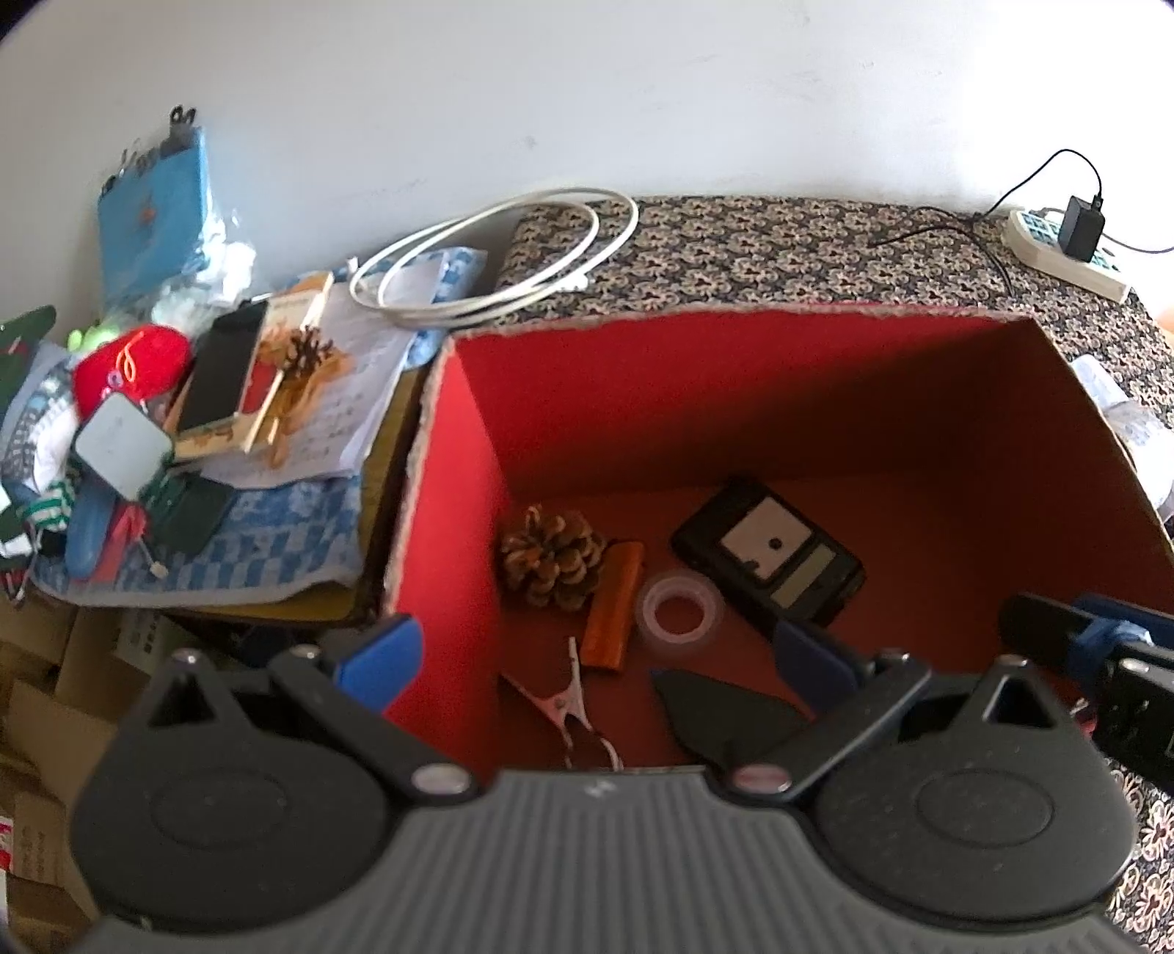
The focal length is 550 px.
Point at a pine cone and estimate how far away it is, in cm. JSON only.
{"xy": [552, 558], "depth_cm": 26.4}
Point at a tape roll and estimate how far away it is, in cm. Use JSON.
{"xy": [674, 584], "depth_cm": 27.2}
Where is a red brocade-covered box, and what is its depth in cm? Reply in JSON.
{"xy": [939, 442], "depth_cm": 28.8}
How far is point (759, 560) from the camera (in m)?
0.263
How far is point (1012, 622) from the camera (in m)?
0.172
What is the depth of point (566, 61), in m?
0.430
